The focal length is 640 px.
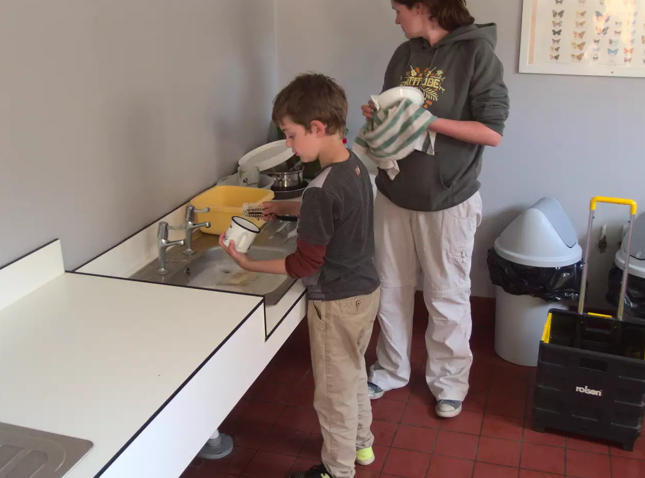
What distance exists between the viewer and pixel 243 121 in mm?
2666

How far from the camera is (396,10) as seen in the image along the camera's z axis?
212cm

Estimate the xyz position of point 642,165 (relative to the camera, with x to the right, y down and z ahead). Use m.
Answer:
(1.30, -0.30, 2.57)

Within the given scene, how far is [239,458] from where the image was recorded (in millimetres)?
2194

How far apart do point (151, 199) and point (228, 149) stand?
566 mm

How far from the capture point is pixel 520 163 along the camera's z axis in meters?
2.71

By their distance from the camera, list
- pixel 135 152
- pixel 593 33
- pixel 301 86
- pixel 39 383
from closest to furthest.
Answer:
pixel 39 383 → pixel 301 86 → pixel 135 152 → pixel 593 33

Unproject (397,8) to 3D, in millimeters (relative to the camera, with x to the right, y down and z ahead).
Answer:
(248, -766, 2103)

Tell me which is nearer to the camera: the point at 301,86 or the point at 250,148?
the point at 301,86

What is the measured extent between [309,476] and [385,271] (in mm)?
758

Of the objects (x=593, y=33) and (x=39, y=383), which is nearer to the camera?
(x=39, y=383)

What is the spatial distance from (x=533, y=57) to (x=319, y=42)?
3.02 feet

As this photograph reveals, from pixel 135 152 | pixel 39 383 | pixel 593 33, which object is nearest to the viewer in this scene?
pixel 39 383

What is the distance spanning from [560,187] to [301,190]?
43.3 inches

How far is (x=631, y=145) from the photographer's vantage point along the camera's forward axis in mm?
2556

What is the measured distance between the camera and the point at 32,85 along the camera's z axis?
1.53 m

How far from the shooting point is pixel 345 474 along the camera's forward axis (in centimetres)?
199

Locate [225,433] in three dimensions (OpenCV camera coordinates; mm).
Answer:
(-346, 691, 2301)

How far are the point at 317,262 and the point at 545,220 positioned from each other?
1.22 m

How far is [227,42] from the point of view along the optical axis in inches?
97.1

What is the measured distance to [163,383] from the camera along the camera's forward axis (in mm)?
1231

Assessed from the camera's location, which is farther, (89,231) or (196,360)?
(89,231)

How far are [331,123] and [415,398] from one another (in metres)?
1.29
